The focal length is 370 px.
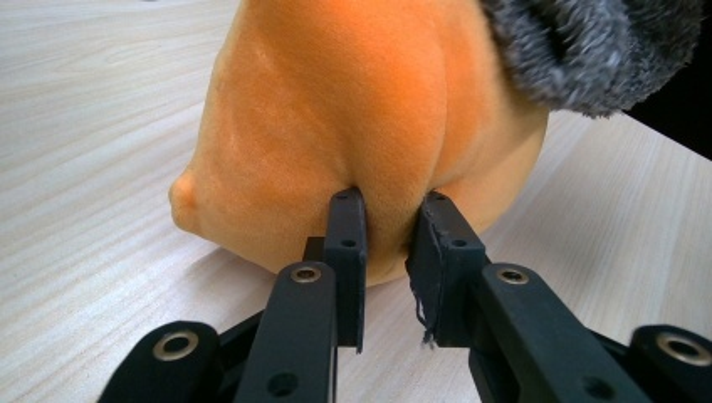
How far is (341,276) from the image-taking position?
71 mm

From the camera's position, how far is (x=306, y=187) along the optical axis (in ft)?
0.30

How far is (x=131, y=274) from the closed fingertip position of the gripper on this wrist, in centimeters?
10.3

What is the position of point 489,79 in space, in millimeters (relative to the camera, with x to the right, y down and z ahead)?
(35, -32, 95)

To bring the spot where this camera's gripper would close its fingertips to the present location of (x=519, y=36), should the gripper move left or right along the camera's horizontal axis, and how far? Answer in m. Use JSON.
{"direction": "right", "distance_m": 0.037}

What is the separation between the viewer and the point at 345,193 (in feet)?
0.29

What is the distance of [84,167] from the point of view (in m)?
0.17

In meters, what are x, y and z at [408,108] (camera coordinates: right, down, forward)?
(0.011, -0.020, 0.077)

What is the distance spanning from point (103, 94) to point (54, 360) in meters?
0.14

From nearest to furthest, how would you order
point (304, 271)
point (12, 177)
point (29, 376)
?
point (304, 271), point (29, 376), point (12, 177)

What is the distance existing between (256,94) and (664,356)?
8.9cm

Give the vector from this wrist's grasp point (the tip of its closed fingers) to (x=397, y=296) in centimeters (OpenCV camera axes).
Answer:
(0.8, 3.4, 4.7)

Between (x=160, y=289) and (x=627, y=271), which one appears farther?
(x=627, y=271)

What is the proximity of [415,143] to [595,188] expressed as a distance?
0.732 ft

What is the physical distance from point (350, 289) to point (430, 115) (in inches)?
1.58

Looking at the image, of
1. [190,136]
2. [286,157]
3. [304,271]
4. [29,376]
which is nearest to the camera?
[304,271]

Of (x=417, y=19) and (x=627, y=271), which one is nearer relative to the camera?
(x=417, y=19)

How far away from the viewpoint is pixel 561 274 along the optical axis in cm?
18.9

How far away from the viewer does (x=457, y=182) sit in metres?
0.10

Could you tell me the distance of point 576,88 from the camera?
0.11 meters

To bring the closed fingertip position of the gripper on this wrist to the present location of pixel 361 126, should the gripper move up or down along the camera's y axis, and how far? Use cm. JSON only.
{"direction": "up", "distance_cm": 2.4}

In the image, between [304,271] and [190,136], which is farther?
[190,136]

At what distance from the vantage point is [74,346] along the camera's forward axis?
121 millimetres

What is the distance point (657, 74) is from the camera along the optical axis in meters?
0.12

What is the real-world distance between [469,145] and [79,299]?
0.14m

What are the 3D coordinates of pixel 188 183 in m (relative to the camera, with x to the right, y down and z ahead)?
(-0.050, -0.005, 0.108)

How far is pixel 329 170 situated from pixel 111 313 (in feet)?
0.34
